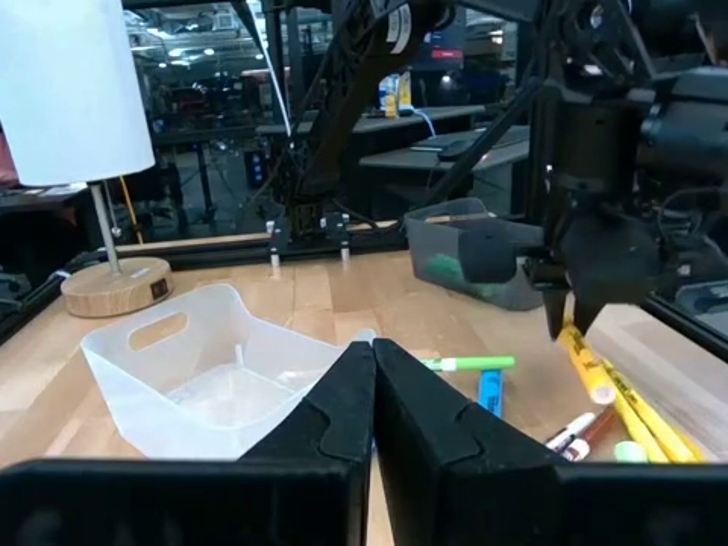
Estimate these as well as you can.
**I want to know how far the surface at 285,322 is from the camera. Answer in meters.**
Its depth is about 0.560 meters.

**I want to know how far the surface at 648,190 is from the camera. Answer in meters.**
Its depth is about 0.342 meters.

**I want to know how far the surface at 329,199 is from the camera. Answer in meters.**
Its depth is about 0.747 meters.

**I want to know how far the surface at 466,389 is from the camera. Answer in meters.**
Its depth is about 0.424 meters.

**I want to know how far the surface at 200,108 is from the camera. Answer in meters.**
Its depth is about 3.290 meters.

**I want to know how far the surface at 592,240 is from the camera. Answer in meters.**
Its depth is about 0.360 meters.

